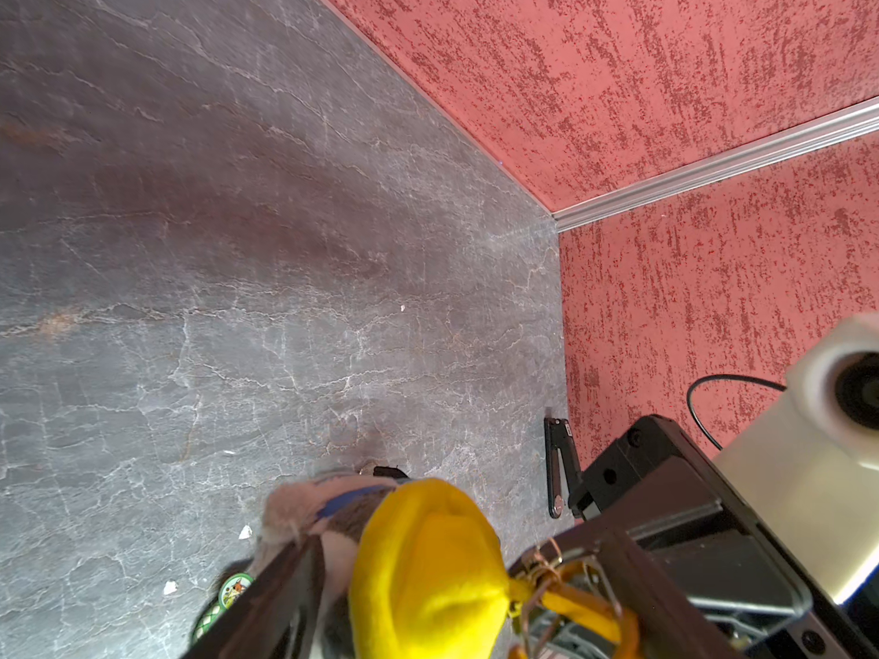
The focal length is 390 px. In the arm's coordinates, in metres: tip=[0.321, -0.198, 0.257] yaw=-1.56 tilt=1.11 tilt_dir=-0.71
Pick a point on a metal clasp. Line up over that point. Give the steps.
Metal clasp: at (539, 565)
Where the gripper would land: (447, 547)
Offset right in the picture ≈ 0.021 m
Offset up in the picture ≈ -0.006 m
Picture right, in the arm's axes = (cos(yaw), sin(yaw)) = (cos(-1.56), sin(-1.56)) = (0.011, -1.000)
Picture up, in the arm's axes = (-sin(yaw), cos(yaw)) = (1.000, 0.011)
Move = offset right × picture right + offset up × picture up = 0.021 × (0.011, -1.000) + (-0.006) × (1.000, 0.011) = (-0.006, -0.021) m
New position = tip + move = (0.321, -0.198) + (-0.006, -0.021) = (0.315, -0.219) m
Length of the move = √((-0.006)² + (-0.021)²) = 0.022 m
Lined up to begin with (within 0.02 m)? 0.022 ≥ 0.02, so no
